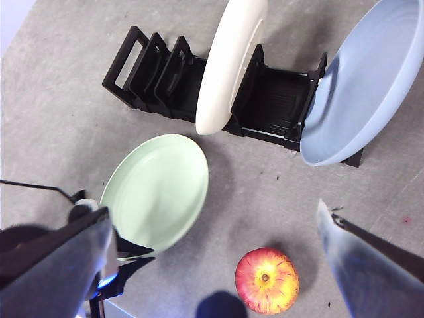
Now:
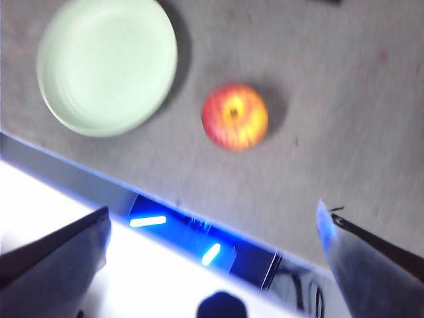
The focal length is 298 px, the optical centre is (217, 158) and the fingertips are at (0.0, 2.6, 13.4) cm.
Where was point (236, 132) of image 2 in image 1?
[268, 301]
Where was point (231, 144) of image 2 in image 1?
[263, 312]
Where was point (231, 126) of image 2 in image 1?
[263, 293]
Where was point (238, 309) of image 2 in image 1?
out of view
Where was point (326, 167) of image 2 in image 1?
out of view
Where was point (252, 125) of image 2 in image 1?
[283, 295]
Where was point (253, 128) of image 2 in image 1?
[284, 298]
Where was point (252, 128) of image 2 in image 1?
[283, 298]
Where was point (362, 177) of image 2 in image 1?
out of view
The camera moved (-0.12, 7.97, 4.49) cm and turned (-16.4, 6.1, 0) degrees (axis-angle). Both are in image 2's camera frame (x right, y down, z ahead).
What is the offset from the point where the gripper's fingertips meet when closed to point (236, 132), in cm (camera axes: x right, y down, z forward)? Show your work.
Match in image 1: (268, 301)
Lens distortion: small
With the camera's turn undone = (268, 301) rotated by (16.4, -6.1, 0) degrees = (233, 205)
Disparity in y = 205 - 132 = 73 px
Pixels from centre = 205 - 158 = 47 px
Depth = (focal length · move down - pixels from centre · move ahead) / disparity = (298 · 7.97 - 47 · 4.49) / 73 = (2375.06 - 211.03) / 73 = 2164.03 / 73 = 29.6 cm
Right of the camera = (x - centre x) · depth / focal length = (236 - 217) · 29.6 / 298 = 1.9 cm
Down from the camera = (y - centre y) · depth / focal length = (132 - 158) · 29.6 / 298 = -2.6 cm
Offset = (right, down, depth) - fingertips = (1.9, -2.6, 29.6) - (0.0, 2.6, 13.4) = (1.9, -5.2, 16.2) cm
If I closed now, would that point be between the fingertips? no
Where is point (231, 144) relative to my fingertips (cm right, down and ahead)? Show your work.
Match in image 1: (263, 312)
Lens distortion: small
With the camera's turn undone = (263, 312) rotated by (16.4, -6.1, 0) degrees = (228, 215)
Disparity in y = 215 - 144 = 71 px
Pixels from centre = 215 - 158 = 57 px
Depth = (focal length · move down - pixels from centre · move ahead) / disparity = (298 · 7.97 - 57 · 4.49) / 71 = (2375.06 - 255.93) / 71 = 2119.13 / 71 = 29.8 cm
Right of the camera = (x - centre x) · depth / focal length = (231 - 217) · 29.8 / 298 = 1.4 cm
Down from the camera = (y - centre y) · depth / focal length = (144 - 158) · 29.8 / 298 = -1.4 cm
Offset = (right, down, depth) - fingertips = (1.4, -1.4, 29.8) - (0.0, 2.6, 13.4) = (1.4, -4.0, 16.4) cm
If I closed now, would that point be between the fingertips? no
